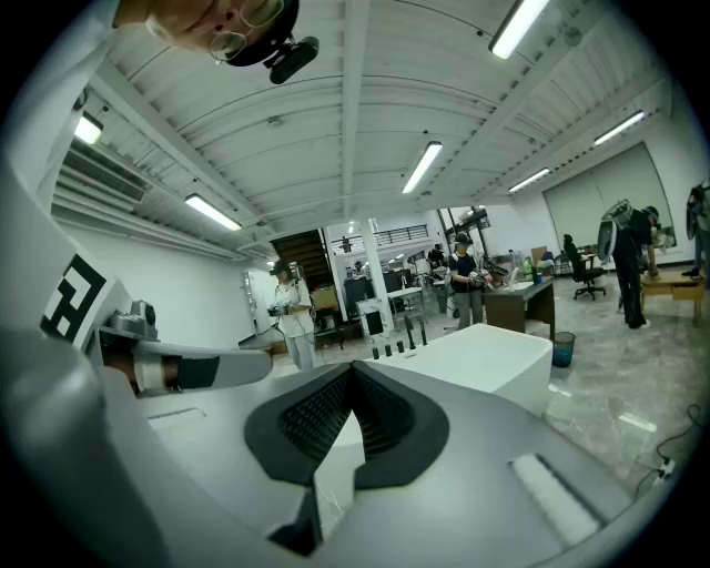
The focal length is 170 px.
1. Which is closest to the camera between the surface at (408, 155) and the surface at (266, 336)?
The surface at (408, 155)
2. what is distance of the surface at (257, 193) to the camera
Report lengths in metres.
2.24 m
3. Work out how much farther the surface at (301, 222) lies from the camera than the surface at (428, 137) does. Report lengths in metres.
1.75 m
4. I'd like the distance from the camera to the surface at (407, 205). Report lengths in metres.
3.84 m
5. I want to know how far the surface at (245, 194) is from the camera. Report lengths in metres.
2.16 m
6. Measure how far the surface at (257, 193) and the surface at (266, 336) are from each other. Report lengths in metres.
3.84 m
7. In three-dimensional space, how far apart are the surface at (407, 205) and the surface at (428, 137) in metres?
2.11 m
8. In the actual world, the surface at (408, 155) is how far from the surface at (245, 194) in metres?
2.57 m
